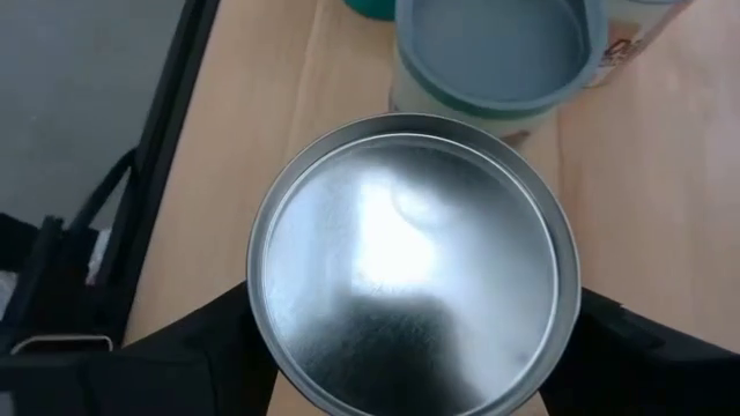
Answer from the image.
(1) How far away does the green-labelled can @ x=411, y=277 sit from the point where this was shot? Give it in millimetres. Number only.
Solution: 77
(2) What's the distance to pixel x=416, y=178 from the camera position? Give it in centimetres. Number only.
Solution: 8.3
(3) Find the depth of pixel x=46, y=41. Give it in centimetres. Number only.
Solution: 119.6
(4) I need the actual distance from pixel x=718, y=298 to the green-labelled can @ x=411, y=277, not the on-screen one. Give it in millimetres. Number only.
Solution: 180
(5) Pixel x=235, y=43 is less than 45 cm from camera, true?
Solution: Yep
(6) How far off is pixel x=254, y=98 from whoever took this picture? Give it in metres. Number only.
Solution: 0.200
